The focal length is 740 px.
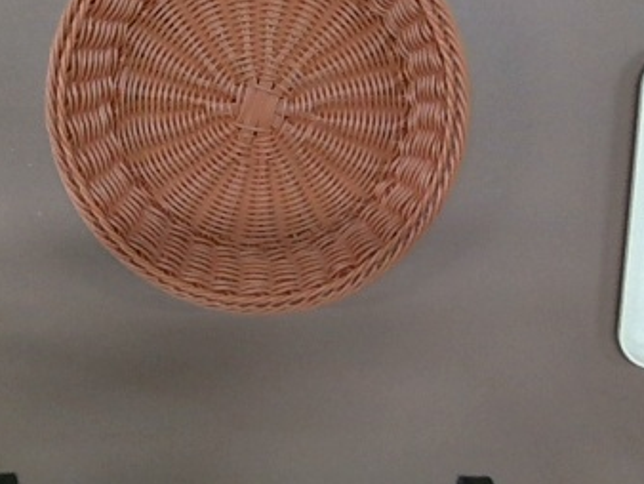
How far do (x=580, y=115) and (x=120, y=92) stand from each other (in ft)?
1.154

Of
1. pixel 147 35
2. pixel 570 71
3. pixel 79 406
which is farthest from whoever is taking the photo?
pixel 79 406

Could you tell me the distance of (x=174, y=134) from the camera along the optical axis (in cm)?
55.7

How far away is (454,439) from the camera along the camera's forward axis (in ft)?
2.111

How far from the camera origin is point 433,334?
61.9 centimetres

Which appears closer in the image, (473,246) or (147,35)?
(147,35)

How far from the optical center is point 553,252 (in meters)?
0.607

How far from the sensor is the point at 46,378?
0.612m

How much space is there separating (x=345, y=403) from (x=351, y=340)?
2.27 inches

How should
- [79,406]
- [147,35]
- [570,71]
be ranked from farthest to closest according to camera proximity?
1. [79,406]
2. [570,71]
3. [147,35]

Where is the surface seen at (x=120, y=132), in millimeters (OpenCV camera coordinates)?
(-152, -82, 552)

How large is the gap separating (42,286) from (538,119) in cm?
41.6

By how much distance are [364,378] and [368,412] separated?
0.032 meters

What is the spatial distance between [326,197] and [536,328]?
0.211 m

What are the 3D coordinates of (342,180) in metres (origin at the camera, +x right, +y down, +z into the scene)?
(0.015, -0.047, 0.570)

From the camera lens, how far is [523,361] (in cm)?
62.9

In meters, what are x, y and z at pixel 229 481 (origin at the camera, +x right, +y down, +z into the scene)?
(-0.081, 0.210, 0.643)

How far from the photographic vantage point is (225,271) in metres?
0.562

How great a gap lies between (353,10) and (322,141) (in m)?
0.098

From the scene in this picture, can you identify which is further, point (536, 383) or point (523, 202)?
point (536, 383)

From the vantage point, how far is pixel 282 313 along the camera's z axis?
549 millimetres

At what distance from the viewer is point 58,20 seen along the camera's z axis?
54.4 cm
